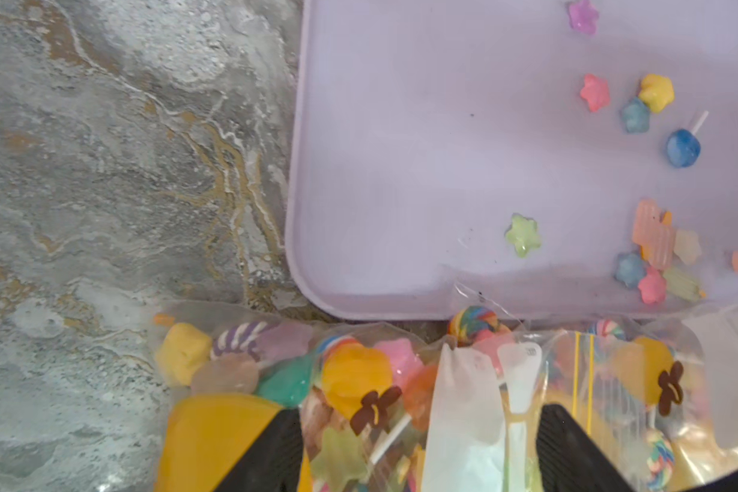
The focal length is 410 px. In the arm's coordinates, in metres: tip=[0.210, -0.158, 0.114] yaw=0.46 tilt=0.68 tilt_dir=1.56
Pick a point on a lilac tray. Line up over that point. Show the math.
Lilac tray: at (448, 133)
Spot straight below the gripper: (360, 353)
Gap right in the image: about 0.051 m
Gap up in the image: about 0.096 m
Image right, in the arm's axes = (cos(yaw), sin(yaw)) = (cos(0.46), sin(0.46)) = (0.896, 0.444)
Image up, in the arm's axes = (-sin(yaw), cos(yaw)) = (-0.444, 0.896)
Move = gap right * image right + gap up * image up = 0.051 * (0.896, 0.444) + 0.096 * (-0.444, 0.896) = (0.003, 0.109) m
New position = tip + move = (0.210, -0.158) + (0.003, 0.109) = (0.213, -0.049) m
Distance to move = sqrt(0.003^2 + 0.109^2) = 0.109 m
Lined up already (within 0.02 m)? 0.109 >= 0.02, so no
